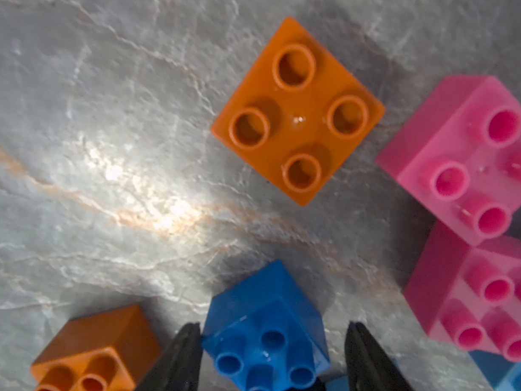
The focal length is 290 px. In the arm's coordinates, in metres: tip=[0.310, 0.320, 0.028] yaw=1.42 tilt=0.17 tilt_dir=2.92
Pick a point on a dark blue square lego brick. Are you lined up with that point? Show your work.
Dark blue square lego brick: at (264, 332)
Going straight down, the gripper lands at: (272, 342)
Gap right in the image ≈ -0.003 m
Gap up in the image ≈ 0.011 m
Image right, in the arm's axes = (cos(yaw), sin(yaw)) = (cos(1.42), sin(1.42)) = (0.150, 0.989)
Image up, in the arm's axes = (-sin(yaw), cos(yaw)) = (-0.989, 0.150)
Move = gap right × image right + gap up × image up = -0.003 × (0.150, 0.989) + 0.011 × (-0.989, 0.150) = (-0.011, -0.001) m
Target = tip + move = (0.310, 0.320) + (-0.011, -0.001) = (0.299, 0.319) m
Distance to move = √((-0.011)² + (-0.001)²) = 0.011 m
Lined up (within 0.02 m)? 0.011 < 0.02, so yes
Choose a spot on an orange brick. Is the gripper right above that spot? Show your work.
Orange brick: at (298, 116)
Going straight down, the gripper lands at: (272, 342)
Gap right in the image ≈ 0.006 m
Gap up in the image ≈ 0.070 m
Image right, in the arm's axes = (cos(yaw), sin(yaw)) = (cos(1.42), sin(1.42)) = (0.150, 0.989)
Image up, in the arm's axes = (-sin(yaw), cos(yaw)) = (-0.989, 0.150)
Move = gap right × image right + gap up × image up = 0.006 × (0.150, 0.989) + 0.070 × (-0.989, 0.150) = (-0.068, 0.016) m
Target = tip + move = (0.310, 0.320) + (-0.068, 0.016) = (0.242, 0.336) m
Distance to move = √((-0.068)² + 0.016²) = 0.070 m
Lined up (within 0.02 m)? 0.070 ≥ 0.02, so no
